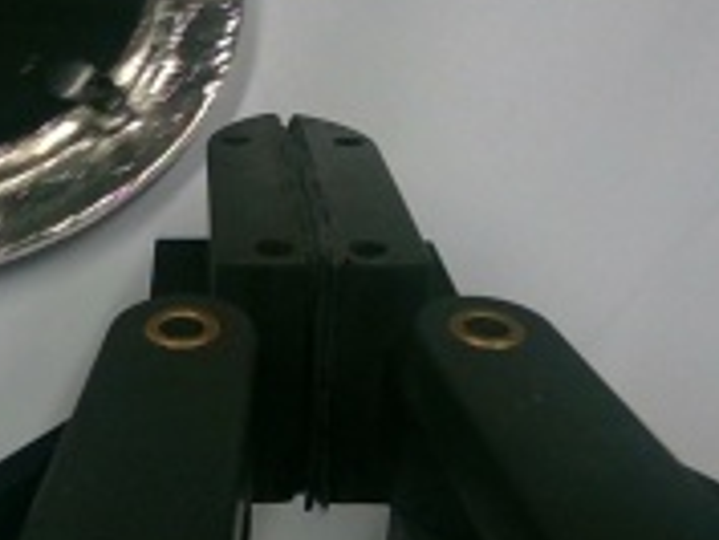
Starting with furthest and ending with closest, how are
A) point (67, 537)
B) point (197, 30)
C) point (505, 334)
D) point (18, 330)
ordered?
point (197, 30)
point (18, 330)
point (505, 334)
point (67, 537)

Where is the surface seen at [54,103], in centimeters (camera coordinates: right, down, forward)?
(-4.4, -2.4, 12.3)

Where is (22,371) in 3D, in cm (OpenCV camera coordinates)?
(-4.4, 1.3, 11.1)

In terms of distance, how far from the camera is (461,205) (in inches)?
5.14

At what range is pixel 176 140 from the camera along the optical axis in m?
0.13

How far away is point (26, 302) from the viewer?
0.12 metres

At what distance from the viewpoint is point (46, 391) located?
0.11 m

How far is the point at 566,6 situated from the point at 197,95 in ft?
0.21

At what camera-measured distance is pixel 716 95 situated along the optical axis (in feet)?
0.47

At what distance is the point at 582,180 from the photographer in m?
0.14

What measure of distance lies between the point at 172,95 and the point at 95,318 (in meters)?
0.04

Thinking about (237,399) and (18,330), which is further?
(18,330)

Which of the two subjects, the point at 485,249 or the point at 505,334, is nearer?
the point at 505,334

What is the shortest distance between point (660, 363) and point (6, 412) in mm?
86

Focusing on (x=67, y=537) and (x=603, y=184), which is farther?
(x=603, y=184)

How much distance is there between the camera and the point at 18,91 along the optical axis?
0.401 ft

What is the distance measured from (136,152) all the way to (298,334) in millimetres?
57

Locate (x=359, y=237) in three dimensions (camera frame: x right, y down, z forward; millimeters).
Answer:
(0, -3, 82)

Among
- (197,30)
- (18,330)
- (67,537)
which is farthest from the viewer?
(197,30)

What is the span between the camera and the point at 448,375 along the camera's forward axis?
71 mm

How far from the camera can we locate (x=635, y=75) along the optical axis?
145 mm

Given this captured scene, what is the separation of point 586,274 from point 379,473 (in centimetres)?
5.6

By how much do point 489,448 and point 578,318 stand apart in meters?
0.07
